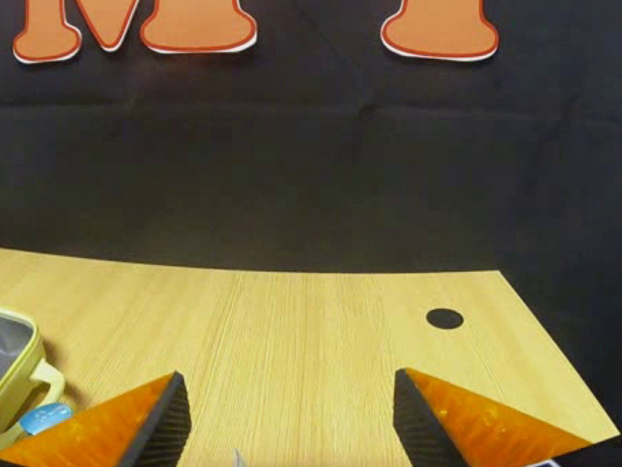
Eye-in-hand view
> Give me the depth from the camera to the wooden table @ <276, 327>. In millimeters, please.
That's 576mm.
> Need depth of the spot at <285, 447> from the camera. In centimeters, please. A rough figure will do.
Depth: 38cm.
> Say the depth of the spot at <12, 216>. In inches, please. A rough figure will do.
Somewhere near 26in.
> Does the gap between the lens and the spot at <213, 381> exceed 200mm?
Yes.
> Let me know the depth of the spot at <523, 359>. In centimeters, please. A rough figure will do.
Looks like 50cm.
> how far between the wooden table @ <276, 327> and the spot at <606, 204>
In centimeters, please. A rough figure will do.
It comes to 58cm.
